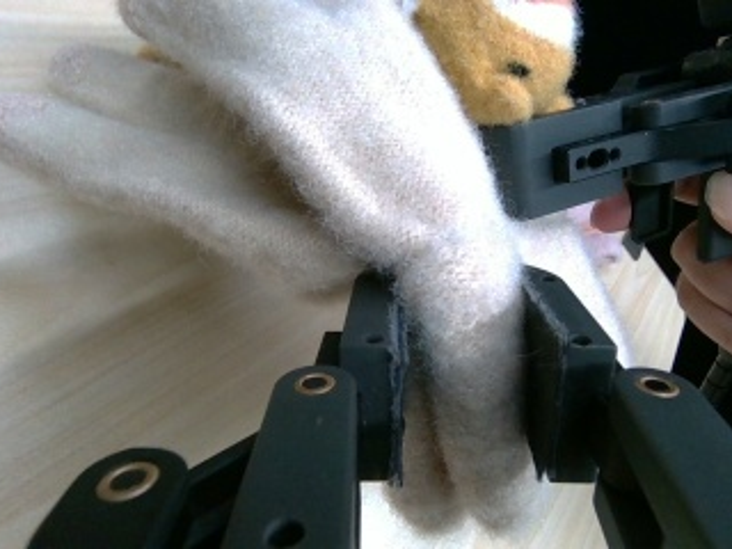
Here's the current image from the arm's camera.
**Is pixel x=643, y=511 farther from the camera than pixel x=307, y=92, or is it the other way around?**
Pixel x=307, y=92 is more distant.

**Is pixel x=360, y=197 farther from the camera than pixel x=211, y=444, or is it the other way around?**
Pixel x=211, y=444 is more distant.

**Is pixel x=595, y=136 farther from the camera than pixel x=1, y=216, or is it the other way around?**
Pixel x=1, y=216 is more distant.

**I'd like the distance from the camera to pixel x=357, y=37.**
Estimated at 8.2 centimetres.

